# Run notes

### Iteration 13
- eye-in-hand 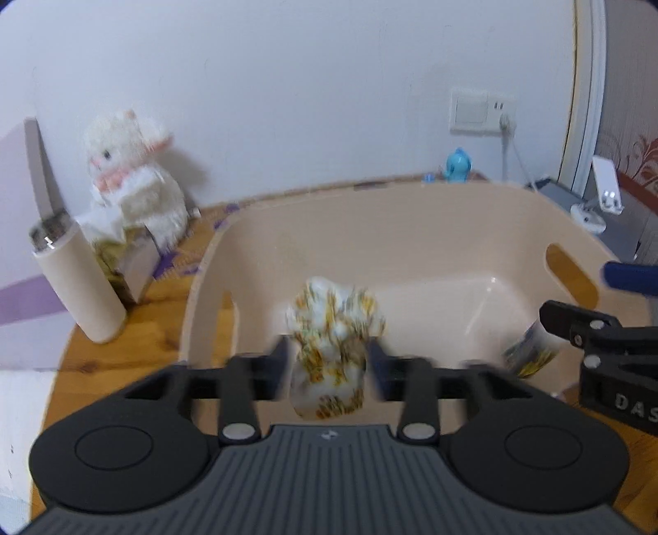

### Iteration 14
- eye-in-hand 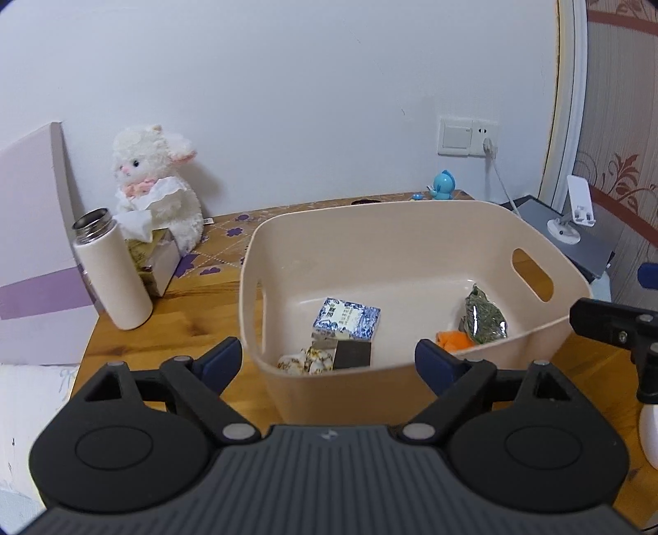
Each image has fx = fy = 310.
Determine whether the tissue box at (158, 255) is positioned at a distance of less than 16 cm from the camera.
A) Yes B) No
B) No
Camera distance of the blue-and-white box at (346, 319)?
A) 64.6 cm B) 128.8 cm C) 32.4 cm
C) 32.4 cm
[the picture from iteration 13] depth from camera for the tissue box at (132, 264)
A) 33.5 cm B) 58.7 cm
A) 33.5 cm
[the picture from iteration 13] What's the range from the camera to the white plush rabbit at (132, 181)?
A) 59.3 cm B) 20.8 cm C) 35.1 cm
C) 35.1 cm
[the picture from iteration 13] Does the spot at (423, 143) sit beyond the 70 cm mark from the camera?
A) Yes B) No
B) No
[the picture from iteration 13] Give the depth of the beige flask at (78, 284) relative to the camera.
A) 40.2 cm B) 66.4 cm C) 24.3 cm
C) 24.3 cm
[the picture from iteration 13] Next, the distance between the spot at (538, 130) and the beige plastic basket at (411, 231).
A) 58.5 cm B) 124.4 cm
A) 58.5 cm
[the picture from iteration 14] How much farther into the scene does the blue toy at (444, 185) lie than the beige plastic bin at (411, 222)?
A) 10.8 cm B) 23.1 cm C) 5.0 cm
B) 23.1 cm
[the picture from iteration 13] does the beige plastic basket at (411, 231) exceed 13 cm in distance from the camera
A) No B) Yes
B) Yes
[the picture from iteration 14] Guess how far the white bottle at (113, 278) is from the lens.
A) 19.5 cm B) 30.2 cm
B) 30.2 cm
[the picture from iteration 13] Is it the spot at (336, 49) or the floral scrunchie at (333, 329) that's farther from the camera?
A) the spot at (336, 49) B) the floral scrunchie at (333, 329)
A) the spot at (336, 49)
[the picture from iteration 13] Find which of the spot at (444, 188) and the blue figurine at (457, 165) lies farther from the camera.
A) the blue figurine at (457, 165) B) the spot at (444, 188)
A) the blue figurine at (457, 165)
